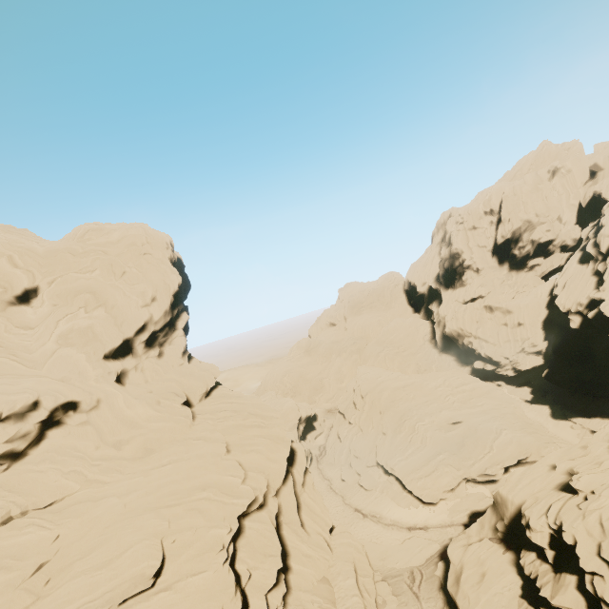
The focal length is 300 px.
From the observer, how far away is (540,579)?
18016 millimetres

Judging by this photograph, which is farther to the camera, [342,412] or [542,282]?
[542,282]

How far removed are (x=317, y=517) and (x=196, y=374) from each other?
60.5 ft

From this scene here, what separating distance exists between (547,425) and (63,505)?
219 feet

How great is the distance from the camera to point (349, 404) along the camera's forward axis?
182 feet

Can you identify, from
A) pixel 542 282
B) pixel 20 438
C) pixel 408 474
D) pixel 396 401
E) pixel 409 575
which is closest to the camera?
pixel 20 438

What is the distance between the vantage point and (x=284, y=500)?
26.1 metres

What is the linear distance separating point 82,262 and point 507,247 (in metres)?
73.0

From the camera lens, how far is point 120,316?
27984 millimetres

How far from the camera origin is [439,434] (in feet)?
135

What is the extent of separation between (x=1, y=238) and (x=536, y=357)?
80.4 m

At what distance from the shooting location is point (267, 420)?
30.4 metres

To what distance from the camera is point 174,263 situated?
37344 millimetres

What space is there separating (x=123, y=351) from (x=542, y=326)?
66949mm

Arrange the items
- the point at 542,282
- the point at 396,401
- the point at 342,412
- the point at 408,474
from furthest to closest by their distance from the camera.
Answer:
1. the point at 542,282
2. the point at 342,412
3. the point at 396,401
4. the point at 408,474

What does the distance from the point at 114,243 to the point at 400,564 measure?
1787 inches

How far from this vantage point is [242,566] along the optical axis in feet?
66.2

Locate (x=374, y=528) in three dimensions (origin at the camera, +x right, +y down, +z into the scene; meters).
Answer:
(8.39, 26.88, 36.53)

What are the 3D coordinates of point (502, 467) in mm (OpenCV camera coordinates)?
(25024, 20583, 38406)

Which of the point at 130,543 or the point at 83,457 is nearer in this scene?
the point at 130,543

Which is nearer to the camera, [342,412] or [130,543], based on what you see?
[130,543]

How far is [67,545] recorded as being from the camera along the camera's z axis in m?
18.7

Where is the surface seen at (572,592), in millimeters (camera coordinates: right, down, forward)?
(13965, 15007, 15875)
